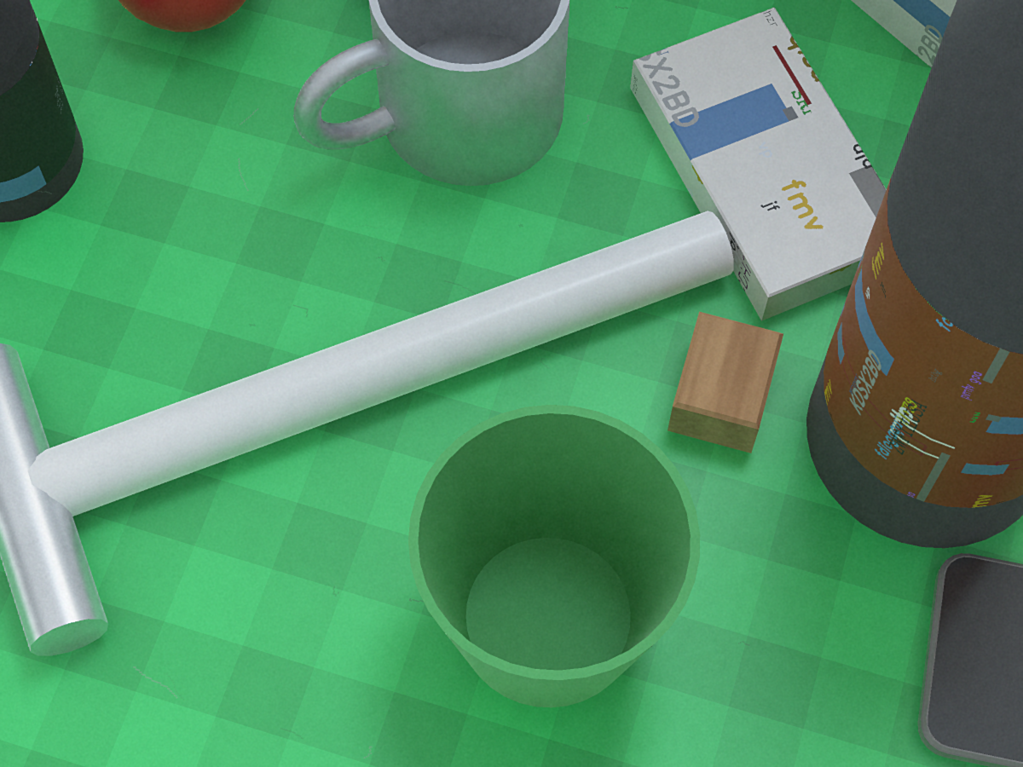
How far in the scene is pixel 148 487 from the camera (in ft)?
2.152

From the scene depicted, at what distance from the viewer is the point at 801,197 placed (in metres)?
0.693

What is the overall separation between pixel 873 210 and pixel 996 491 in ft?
0.428

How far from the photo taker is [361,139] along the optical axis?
27.64 inches

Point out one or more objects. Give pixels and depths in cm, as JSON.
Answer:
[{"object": "block", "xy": [725, 382], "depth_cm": 65.7}, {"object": "hammer", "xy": [294, 407], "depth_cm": 65.4}]

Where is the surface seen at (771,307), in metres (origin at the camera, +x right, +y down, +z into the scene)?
(0.095, -0.028, 0.686)

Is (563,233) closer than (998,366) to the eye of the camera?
No

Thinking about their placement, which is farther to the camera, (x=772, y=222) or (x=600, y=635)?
(x=772, y=222)

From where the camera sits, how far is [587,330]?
693 mm

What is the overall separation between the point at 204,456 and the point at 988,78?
0.315m

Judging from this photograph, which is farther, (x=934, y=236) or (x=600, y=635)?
(x=600, y=635)

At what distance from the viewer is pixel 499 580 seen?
648 mm

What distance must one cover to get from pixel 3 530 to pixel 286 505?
9.7cm

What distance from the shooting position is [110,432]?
0.649 metres

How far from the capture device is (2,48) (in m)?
0.631

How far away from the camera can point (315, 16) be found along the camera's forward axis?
29.56 inches

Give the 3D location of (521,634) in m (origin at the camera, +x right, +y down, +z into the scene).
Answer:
(0.003, 0.086, 0.640)

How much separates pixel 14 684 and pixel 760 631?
25.5cm
